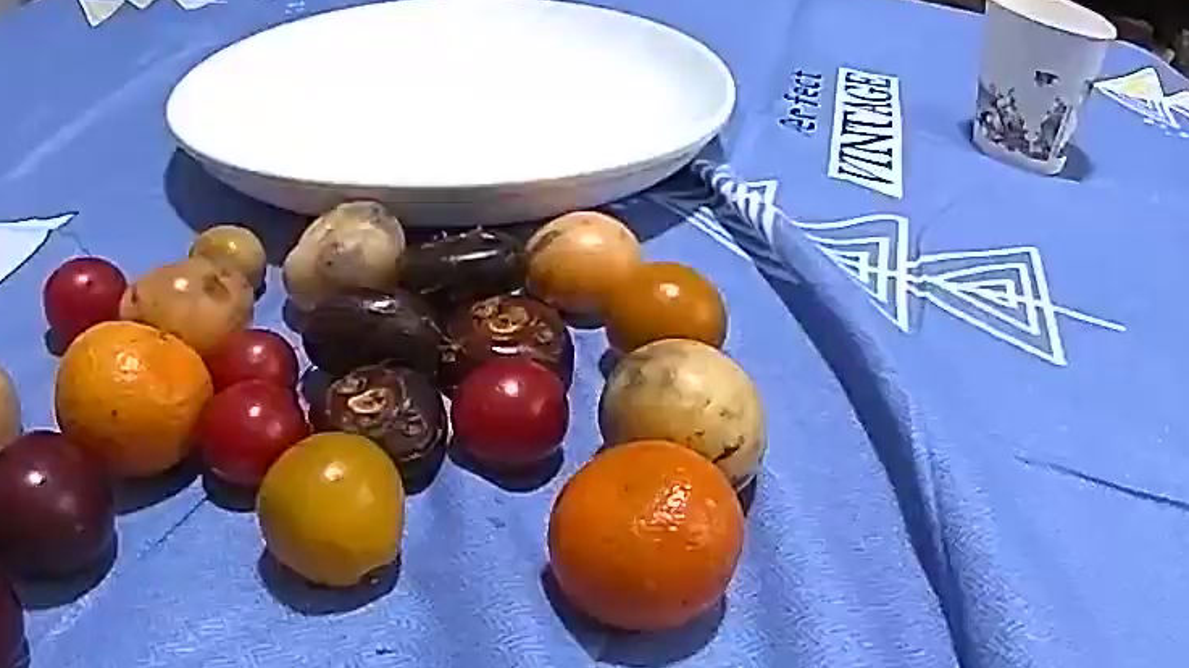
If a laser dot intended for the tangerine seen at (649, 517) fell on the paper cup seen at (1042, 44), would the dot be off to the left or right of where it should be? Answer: right
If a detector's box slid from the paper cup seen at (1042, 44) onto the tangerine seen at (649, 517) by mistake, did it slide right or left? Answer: left
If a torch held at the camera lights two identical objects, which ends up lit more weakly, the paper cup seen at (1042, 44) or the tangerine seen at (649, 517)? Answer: the paper cup
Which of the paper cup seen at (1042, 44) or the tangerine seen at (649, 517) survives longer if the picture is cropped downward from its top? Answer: the tangerine
